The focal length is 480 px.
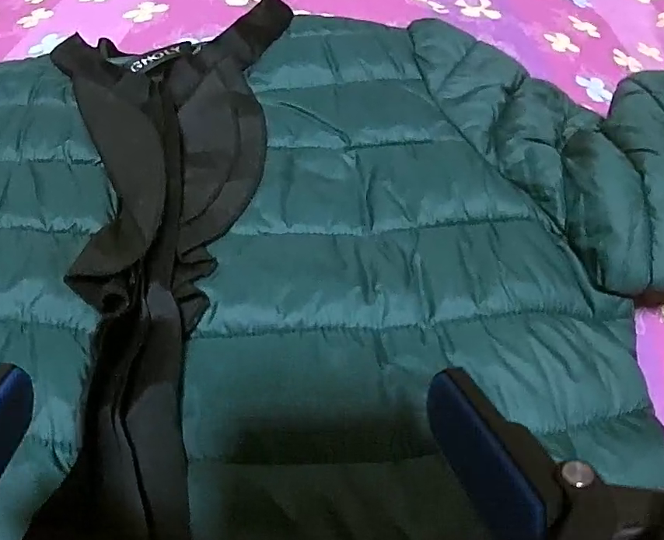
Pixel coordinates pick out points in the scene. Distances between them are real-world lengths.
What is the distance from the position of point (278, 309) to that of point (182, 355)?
0.132 feet

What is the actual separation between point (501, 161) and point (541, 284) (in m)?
0.07

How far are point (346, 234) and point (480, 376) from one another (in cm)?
8.4

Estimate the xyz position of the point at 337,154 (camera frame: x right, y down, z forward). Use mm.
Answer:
(3, -57, 234)

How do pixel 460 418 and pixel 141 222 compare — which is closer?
pixel 460 418

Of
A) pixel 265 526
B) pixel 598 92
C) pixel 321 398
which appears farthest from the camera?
pixel 598 92

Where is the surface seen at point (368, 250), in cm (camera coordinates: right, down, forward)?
(1.5, -0.8, 20.3)

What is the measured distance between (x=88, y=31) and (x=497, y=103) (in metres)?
0.34

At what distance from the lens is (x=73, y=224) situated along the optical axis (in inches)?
7.68

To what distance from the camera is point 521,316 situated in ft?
0.61

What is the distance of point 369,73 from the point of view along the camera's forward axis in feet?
0.87

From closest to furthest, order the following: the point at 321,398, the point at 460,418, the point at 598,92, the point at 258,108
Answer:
1. the point at 460,418
2. the point at 321,398
3. the point at 258,108
4. the point at 598,92

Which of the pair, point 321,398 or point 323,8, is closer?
point 321,398

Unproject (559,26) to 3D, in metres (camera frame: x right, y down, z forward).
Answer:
(0.244, -0.231, 0.397)

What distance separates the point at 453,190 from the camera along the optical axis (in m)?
0.22

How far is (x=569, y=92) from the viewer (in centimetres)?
32.9

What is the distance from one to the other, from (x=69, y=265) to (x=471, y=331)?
0.551 feet

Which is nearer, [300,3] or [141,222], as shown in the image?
[141,222]

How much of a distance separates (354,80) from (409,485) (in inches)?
8.48

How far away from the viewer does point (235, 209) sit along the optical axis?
20.5 cm

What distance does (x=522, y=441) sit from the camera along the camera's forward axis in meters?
0.09

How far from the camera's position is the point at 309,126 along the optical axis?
0.24m

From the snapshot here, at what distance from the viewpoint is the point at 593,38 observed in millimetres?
396
